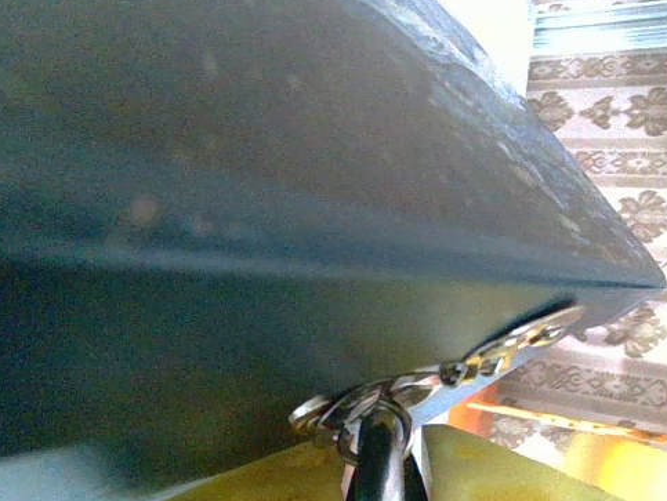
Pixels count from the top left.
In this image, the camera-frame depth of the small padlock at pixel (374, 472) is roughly 6.6 cm.
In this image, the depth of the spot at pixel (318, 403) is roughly 8.3 cm.
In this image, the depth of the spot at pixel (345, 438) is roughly 8.4 cm.
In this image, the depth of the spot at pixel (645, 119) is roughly 66.0 cm.
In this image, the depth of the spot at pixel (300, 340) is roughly 6.2 cm.
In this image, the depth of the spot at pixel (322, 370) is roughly 7.2 cm.
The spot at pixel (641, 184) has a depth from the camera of 64.4 cm.
